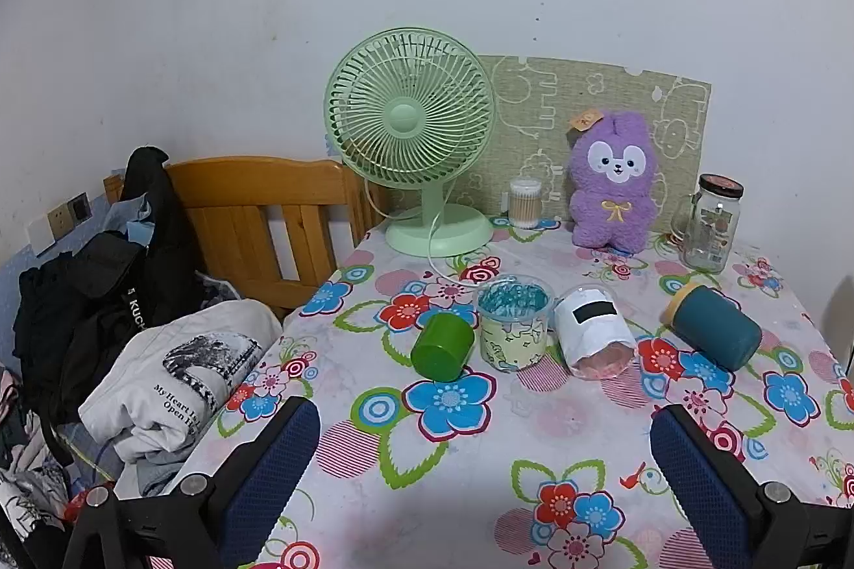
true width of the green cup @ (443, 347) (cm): 5.0
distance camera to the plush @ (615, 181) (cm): 56.0
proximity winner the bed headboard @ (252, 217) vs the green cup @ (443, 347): green cup
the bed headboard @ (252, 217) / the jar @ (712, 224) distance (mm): 889
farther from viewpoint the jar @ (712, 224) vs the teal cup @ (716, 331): jar
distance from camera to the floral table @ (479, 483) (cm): 28.4
